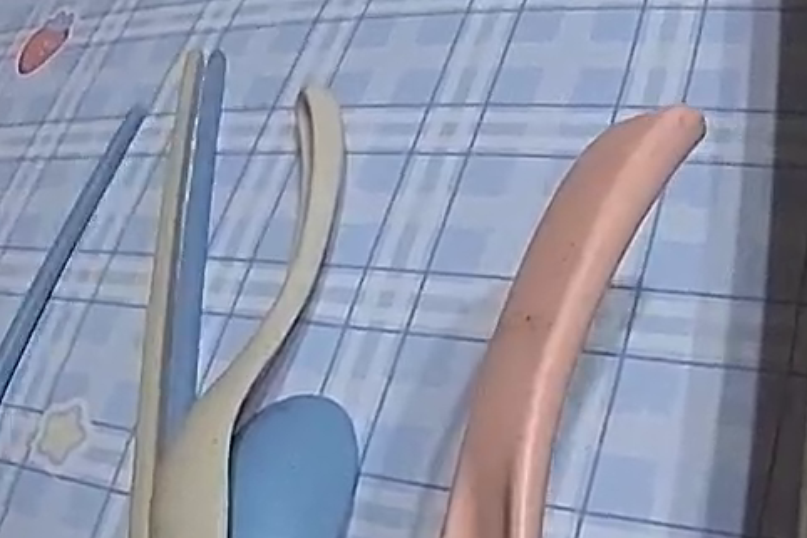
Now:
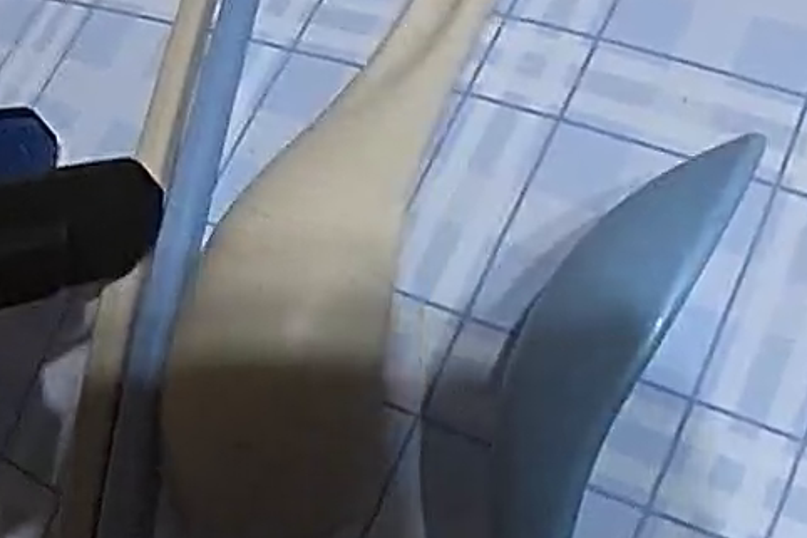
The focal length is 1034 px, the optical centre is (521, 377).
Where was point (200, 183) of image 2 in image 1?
[177, 418]
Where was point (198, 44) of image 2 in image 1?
[166, 320]
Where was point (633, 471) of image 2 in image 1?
out of view
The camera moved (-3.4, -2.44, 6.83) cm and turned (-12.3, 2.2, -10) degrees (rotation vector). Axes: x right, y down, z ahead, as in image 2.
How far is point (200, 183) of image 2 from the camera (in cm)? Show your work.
Match in image 1: (177, 418)
Lens distortion: too large to triangulate
Estimated depth ≈ 16.4 cm
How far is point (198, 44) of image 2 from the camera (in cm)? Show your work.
Match in image 1: (166, 320)
Lens distortion: too large to triangulate
Estimated depth ≈ 17.4 cm
